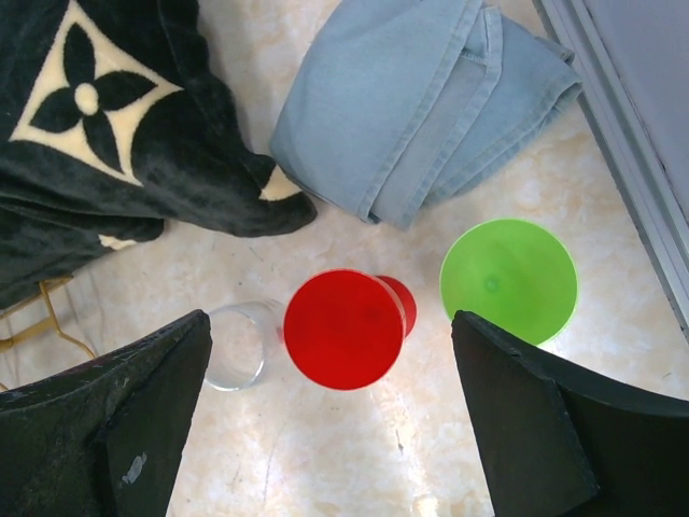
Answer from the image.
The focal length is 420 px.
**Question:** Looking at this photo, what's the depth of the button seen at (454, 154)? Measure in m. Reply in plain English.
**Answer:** I don't see any button in this image.

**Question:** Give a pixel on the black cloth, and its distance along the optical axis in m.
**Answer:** (97, 108), 0.34 m

